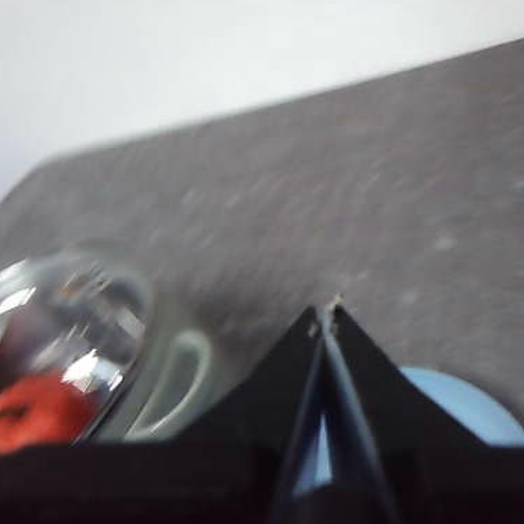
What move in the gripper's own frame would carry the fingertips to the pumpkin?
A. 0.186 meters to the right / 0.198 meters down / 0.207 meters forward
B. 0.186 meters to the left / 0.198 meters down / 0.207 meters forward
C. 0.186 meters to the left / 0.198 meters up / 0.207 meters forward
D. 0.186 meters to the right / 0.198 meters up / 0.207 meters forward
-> B.
